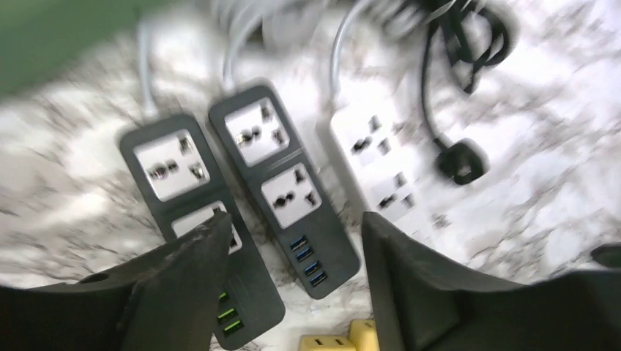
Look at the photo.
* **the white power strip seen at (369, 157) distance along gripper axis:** 8.7 centimetres
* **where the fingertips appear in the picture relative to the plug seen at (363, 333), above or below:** above
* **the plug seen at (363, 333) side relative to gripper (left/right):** right
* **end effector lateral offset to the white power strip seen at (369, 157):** 5.1 centimetres right
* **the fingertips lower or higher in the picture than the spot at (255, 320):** higher
